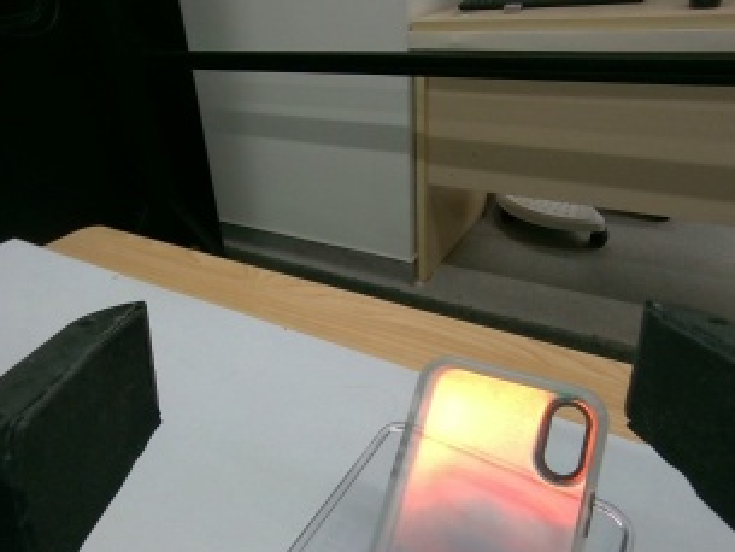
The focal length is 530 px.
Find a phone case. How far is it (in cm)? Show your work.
Location: (487, 512)
Opposite edges: (395, 464), (592, 511)
Apparent size = sqrt((592 - 395)**2 + (511 - 464)**2) = 203 px
Physical size ~ 7.3 cm
Distance = focal length * physical size / apparent size = 530 * 7.3 / 203 = 19.1 cm
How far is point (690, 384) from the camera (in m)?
0.081
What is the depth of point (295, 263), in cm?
178.2
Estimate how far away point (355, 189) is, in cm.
156.1
